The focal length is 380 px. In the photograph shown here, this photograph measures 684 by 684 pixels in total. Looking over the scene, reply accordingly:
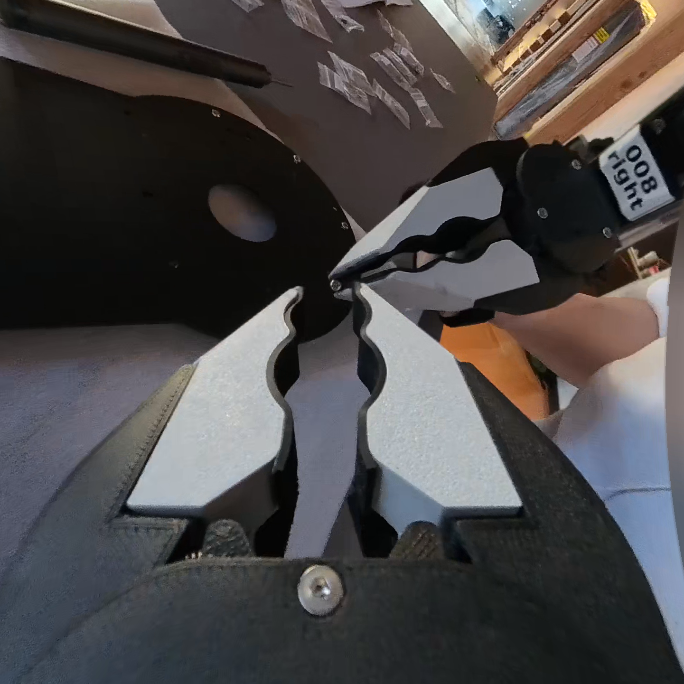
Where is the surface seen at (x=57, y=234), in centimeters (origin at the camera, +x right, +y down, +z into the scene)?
(-10.8, -4.2, 14.1)

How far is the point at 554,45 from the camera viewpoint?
3.835 metres

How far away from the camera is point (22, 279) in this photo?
0.420 ft

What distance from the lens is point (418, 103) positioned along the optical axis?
1.663 feet

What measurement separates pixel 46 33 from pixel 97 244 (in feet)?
0.398

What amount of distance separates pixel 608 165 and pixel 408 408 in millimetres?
202

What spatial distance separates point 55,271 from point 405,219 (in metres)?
0.141

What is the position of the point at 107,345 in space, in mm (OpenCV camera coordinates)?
(-88, 1, 141)

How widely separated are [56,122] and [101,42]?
6.9cm

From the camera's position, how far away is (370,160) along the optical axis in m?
0.348

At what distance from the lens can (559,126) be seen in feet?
7.969

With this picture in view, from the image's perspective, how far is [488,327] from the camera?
9.028ft

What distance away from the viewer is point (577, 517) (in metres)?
0.064

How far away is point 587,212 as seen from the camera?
20.3 centimetres

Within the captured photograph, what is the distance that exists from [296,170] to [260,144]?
0.027m

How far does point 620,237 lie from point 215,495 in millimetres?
242

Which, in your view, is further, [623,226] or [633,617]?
[623,226]

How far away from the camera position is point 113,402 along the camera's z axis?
5.33 inches

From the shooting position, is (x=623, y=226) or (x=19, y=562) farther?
(x=623, y=226)

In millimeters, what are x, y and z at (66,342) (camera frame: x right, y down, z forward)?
(-98, -1, 134)
